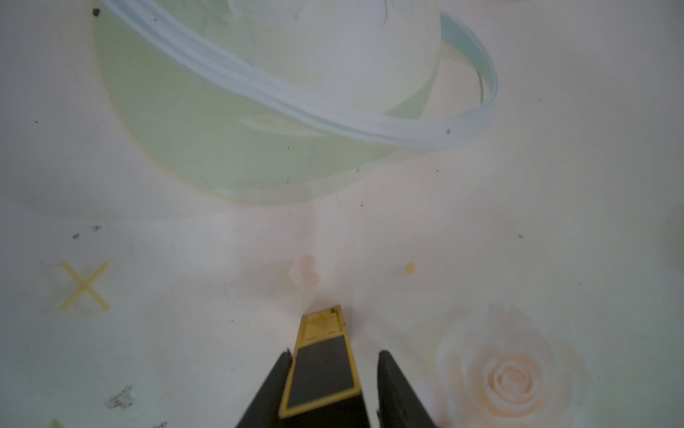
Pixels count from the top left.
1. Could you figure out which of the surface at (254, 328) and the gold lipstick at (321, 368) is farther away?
the surface at (254, 328)
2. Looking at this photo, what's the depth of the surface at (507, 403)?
141 millimetres
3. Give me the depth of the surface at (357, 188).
141 millimetres
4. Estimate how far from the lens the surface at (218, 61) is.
138 millimetres
